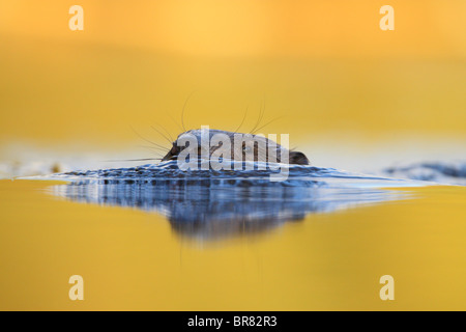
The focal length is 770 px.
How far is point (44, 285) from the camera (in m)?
0.38
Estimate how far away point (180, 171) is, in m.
0.75
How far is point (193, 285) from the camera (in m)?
0.38
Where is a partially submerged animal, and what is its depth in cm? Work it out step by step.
Location: (234, 146)
Opposite edges: (174, 141), (304, 155)
Span in pixels = √((304 − 174)² + (155 − 141)²) = 131 px
Actual span ≈ 14.0 cm
Distance from the camera = focal length × actual span / span in pixels = 770 × 14.0 / 131 = 82.3 cm
